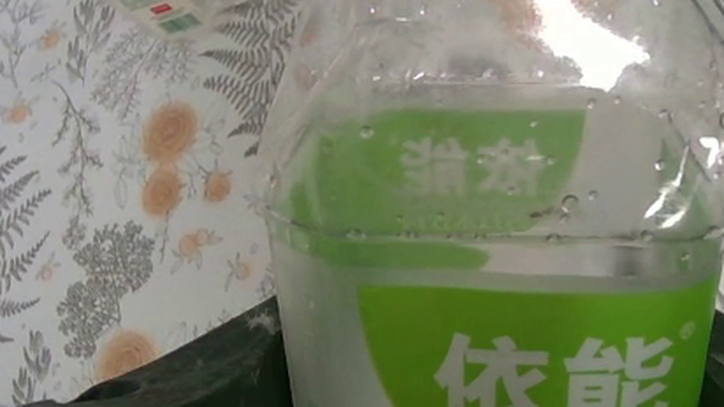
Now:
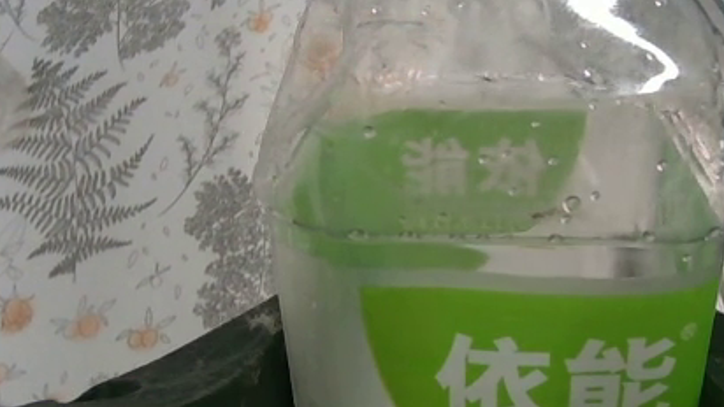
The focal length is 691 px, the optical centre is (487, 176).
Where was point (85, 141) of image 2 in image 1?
[281, 30]
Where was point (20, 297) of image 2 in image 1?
[220, 171]
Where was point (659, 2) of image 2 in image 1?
moved
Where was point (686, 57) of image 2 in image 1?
moved
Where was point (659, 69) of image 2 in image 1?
moved
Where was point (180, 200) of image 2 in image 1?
hidden
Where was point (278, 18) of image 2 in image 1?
out of view
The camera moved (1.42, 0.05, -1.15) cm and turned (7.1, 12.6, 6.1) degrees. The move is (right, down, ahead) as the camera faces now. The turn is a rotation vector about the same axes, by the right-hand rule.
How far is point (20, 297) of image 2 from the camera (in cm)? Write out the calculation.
Match in image 1: (220, 171)
Lens distortion: small
Without the rotation = (220, 171) rotated by (-7.1, -12.6, -6.1) degrees = (28, 303)
Parallax in x = 28 - 20 = 8 px, too small to triangulate
Estimated depth ≈ 38.4 cm
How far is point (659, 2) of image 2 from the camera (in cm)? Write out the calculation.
Match in image 1: it moved, so can't triangulate
Estimated depth ≈ 7.4 cm
